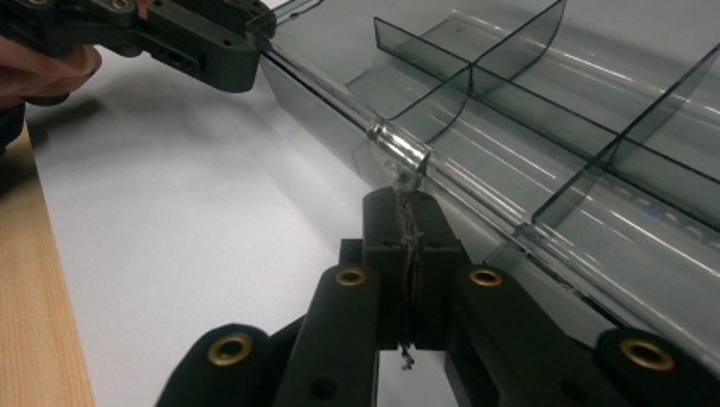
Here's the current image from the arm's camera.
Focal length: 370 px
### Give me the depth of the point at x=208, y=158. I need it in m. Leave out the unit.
0.179

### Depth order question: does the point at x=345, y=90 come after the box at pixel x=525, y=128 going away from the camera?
no

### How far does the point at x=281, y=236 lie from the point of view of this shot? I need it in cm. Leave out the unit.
14.5

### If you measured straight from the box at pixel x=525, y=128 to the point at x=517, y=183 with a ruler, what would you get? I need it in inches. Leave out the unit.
0.9

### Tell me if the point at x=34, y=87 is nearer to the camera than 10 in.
yes

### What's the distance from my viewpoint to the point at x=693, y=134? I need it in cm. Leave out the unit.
13.4

